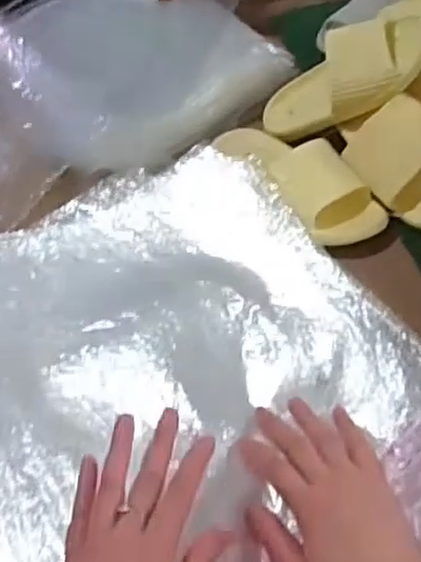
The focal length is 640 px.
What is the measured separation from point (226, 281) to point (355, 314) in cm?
12.9

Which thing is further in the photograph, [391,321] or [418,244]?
[418,244]

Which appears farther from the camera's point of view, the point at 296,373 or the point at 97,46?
the point at 97,46

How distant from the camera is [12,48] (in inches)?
41.04

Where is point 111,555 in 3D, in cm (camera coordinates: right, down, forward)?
(-5.7, 16.6, 45.4)

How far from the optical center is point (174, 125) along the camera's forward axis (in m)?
0.852

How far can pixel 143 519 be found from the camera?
463mm

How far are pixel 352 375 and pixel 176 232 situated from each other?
0.803ft

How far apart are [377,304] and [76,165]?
433mm

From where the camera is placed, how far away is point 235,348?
1.974ft

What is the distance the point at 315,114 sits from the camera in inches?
33.12

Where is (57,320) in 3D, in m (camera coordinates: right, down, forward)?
(-0.136, 0.031, 0.638)

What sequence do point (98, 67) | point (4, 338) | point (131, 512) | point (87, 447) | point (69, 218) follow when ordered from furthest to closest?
point (98, 67)
point (69, 218)
point (4, 338)
point (87, 447)
point (131, 512)

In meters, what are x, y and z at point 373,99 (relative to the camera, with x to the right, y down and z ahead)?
(0.196, -0.220, 0.739)

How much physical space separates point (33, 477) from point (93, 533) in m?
0.103

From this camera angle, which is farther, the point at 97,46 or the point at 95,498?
the point at 97,46

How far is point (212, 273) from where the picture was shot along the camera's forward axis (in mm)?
648

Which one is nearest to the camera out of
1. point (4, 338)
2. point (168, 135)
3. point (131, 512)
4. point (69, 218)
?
point (131, 512)

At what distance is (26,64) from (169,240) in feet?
1.624

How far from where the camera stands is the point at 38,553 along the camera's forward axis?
519 mm

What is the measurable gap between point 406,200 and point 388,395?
0.247 m

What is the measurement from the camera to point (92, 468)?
1.621 feet

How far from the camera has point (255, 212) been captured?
68.0 centimetres
